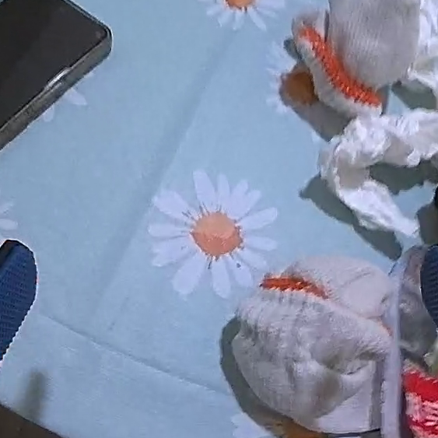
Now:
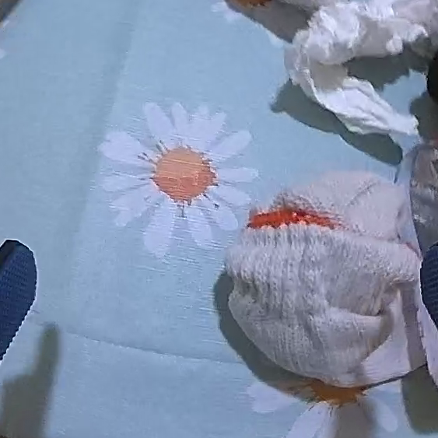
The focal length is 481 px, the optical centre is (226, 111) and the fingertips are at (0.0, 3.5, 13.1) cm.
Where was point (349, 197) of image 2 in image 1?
[346, 278]
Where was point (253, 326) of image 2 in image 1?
[248, 364]
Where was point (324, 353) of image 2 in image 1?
[300, 396]
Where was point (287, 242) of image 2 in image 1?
[288, 303]
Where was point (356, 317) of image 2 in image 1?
[331, 371]
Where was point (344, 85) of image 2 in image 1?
[364, 186]
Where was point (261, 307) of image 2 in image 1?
[257, 349]
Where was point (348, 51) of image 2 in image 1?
[371, 159]
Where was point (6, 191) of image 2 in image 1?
[64, 217]
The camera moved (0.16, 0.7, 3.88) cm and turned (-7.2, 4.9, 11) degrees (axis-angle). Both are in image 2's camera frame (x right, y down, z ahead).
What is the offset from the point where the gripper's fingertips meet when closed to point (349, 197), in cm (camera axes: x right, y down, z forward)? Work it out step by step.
Match in image 1: (346, 278)
Lens distortion: too large to triangulate
Depth by eye ≈ 14.3 cm
Right of the camera = (x − centre x) × depth / focal length = (349 − 226) × 14.3 / 481 = 3.7 cm
Down from the camera = (y − centre y) × depth / focal length = (197 − 111) × 14.3 / 481 = 2.6 cm
Offset = (right, down, depth) − fingertips = (3.7, 2.6, 14.3) − (0.0, 3.5, 13.1) = (3.7, -0.9, 1.2) cm
Is that point where the fingertips would close? maybe
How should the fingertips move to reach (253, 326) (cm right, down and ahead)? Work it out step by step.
Match in image 1: (248, 364)
Lens distortion: too large to triangulate
Depth by eye ≈ 13.7 cm
Right of the camera ≈ 0.8 cm
Down from the camera ≈ 6.6 cm
Offset = (right, down, depth) − fingertips = (0.8, 6.6, 13.7) − (0.0, 3.5, 13.1) = (0.8, 3.1, 0.6) cm
Is that point where the fingertips would close? no
